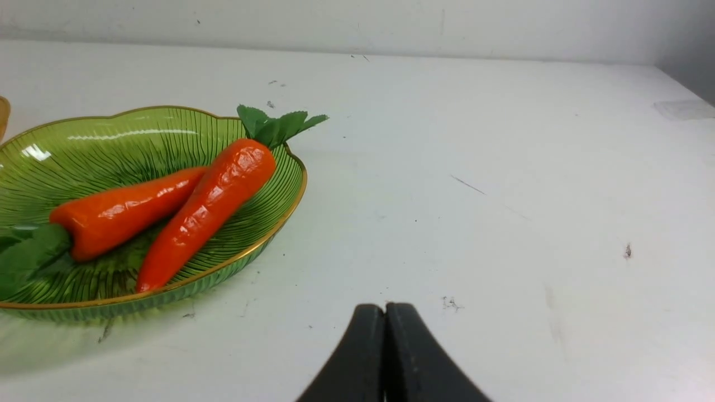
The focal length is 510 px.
Measure the point at (x=28, y=99) to the point at (x=104, y=98), straight line. (Unit: centimetres)
7.9cm
Measure the point at (x=456, y=74) to the point at (x=386, y=82), straight line. (Unit: centimetres)
10.4cm
Measure the point at (x=268, y=364) to the point at (x=506, y=139), straight line. (Unit: centimetres)
35.6cm
